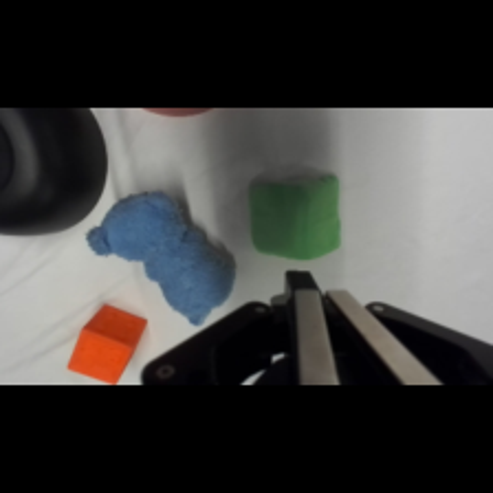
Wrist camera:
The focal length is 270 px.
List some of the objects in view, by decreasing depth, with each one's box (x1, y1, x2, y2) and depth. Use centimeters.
1. orange cube: [68, 306, 147, 385], 28.5 cm
2. green block: [251, 176, 341, 260], 26.3 cm
3. blue plush toy: [88, 194, 235, 326], 26.2 cm
4. black bowl: [0, 108, 108, 235], 23.8 cm

